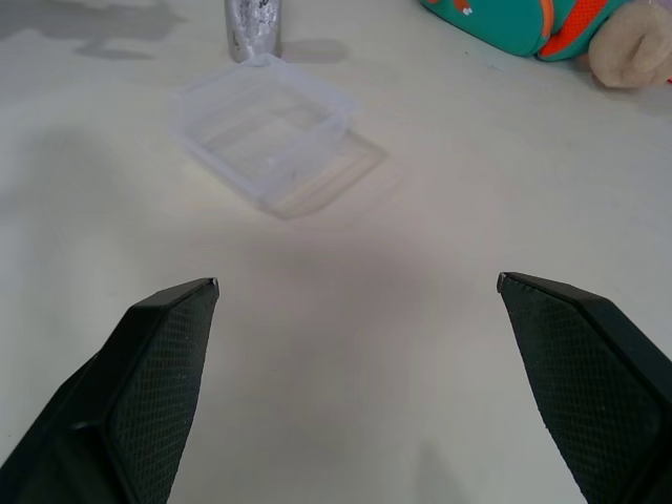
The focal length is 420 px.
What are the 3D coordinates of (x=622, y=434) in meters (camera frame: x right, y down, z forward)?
(0.045, 0.028, 0.062)

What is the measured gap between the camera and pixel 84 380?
0.199 ft

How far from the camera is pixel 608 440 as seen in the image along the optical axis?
0.214 feet

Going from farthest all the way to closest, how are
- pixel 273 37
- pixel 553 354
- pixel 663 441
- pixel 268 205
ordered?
pixel 273 37 → pixel 268 205 → pixel 553 354 → pixel 663 441

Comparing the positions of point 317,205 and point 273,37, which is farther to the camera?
point 273,37

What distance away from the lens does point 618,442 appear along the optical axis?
0.063 m

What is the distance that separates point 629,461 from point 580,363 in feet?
0.052

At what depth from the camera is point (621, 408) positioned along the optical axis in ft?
0.205

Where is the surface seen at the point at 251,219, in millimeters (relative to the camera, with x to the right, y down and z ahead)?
(-52, -21, 291)

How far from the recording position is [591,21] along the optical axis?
17.05 inches

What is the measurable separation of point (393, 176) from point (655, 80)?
1.061 ft

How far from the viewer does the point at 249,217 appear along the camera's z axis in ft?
0.959

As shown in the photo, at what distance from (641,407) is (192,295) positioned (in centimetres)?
8.0

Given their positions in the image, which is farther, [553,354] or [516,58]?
[516,58]

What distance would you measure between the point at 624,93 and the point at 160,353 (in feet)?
1.889

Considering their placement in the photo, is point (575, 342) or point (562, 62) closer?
point (575, 342)

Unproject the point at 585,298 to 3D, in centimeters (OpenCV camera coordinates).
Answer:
(4.8, 0.9, 7.6)

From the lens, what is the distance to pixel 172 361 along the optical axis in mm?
75

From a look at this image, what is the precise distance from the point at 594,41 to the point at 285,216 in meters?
0.406

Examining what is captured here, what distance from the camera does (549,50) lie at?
18.39 inches

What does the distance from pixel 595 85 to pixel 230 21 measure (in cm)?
40.6

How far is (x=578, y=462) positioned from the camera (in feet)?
0.236

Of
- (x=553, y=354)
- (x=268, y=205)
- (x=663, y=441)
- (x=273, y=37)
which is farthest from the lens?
(x=273, y=37)
